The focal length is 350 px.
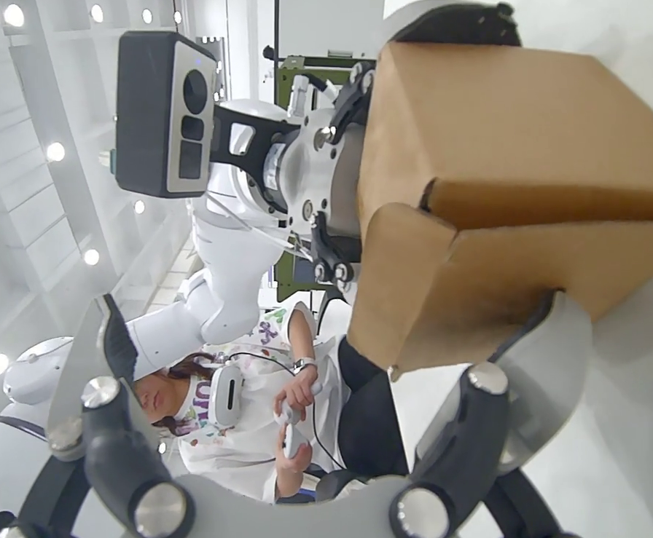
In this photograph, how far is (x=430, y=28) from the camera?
12.3 cm

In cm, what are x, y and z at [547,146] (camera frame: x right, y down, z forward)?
(5.6, -3.1, 8.7)

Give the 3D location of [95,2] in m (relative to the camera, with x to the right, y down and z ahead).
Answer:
(-3.034, -3.514, 4.170)

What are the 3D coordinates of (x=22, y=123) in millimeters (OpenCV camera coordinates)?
(-3645, -1755, 3802)

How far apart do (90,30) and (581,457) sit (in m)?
6.059

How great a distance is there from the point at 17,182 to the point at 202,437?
4723 mm

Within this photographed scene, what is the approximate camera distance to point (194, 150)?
0.551 feet

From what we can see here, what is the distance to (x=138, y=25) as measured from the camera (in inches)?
194.80

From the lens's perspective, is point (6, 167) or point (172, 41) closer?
point (172, 41)

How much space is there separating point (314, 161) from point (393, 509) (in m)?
0.166

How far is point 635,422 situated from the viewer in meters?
0.107

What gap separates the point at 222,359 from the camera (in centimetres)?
96.7

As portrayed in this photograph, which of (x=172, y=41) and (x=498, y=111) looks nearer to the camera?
(x=498, y=111)

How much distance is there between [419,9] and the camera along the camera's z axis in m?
0.123

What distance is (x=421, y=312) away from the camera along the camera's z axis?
0.326 ft

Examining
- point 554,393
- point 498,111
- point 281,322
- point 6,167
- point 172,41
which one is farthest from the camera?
point 6,167

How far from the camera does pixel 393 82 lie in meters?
0.114

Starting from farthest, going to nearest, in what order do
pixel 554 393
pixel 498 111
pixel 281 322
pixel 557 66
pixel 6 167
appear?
pixel 6 167
pixel 281 322
pixel 557 66
pixel 498 111
pixel 554 393

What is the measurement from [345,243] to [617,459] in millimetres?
135

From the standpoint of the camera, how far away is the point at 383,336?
12.0cm

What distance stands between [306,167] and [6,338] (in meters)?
5.325

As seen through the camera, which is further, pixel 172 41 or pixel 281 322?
pixel 281 322

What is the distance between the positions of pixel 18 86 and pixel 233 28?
10.294 feet
